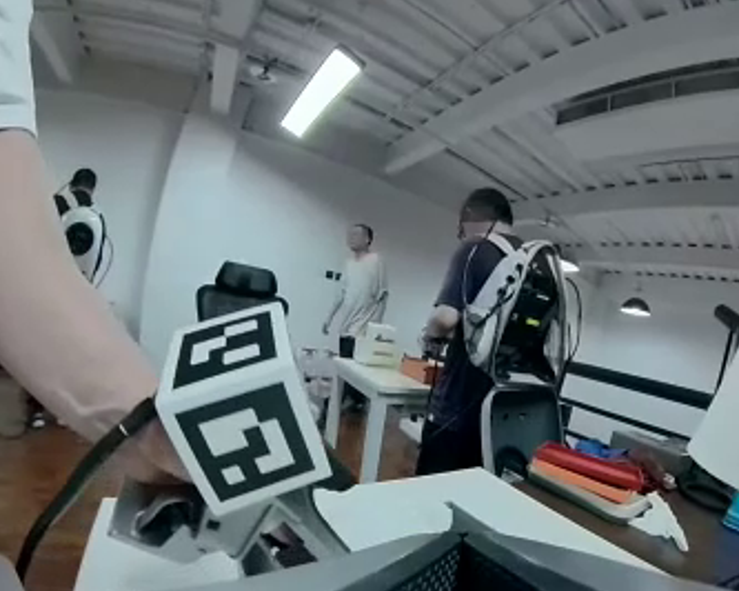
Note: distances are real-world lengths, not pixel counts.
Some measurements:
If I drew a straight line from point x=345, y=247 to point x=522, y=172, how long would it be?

~7.4 ft.

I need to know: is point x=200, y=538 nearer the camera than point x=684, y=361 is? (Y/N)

Y.

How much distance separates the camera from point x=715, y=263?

~9.9 ft.

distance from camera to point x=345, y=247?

~13.3 ft.

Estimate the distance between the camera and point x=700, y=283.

~11.6 ft.

